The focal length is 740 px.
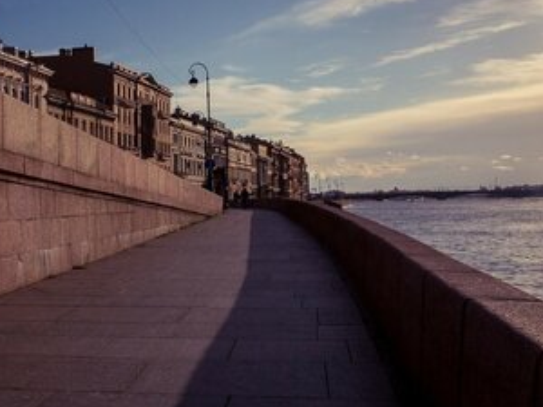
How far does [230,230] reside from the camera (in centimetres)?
2179

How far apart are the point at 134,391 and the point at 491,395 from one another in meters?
2.38

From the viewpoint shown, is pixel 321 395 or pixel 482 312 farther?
pixel 321 395

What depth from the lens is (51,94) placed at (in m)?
62.8

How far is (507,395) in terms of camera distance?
252 centimetres

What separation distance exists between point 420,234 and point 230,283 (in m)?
65.0

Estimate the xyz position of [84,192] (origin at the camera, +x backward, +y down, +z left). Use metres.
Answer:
(-11.20, -0.16, 2.87)

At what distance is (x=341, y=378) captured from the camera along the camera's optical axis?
15.8 ft

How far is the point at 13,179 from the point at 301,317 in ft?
12.4

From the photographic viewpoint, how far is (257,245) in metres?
16.4

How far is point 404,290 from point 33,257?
5.66 m

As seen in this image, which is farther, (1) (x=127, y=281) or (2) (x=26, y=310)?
(1) (x=127, y=281)

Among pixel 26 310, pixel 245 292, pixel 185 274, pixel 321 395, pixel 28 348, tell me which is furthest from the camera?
pixel 185 274

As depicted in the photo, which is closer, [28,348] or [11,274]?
[28,348]

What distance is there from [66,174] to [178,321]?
4.15 metres

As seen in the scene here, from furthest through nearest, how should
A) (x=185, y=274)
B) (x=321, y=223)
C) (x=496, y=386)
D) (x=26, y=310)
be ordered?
(x=321, y=223) → (x=185, y=274) → (x=26, y=310) → (x=496, y=386)

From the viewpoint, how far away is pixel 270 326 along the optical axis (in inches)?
259

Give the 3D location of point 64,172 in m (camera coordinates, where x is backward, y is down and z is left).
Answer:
(-10.05, -0.42, 2.86)

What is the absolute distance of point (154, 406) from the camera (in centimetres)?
416

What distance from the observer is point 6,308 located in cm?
727

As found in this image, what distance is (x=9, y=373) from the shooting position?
4806 millimetres

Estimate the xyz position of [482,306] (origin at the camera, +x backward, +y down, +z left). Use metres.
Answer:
(-3.06, 0.41, -0.84)

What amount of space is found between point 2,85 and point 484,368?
190 feet
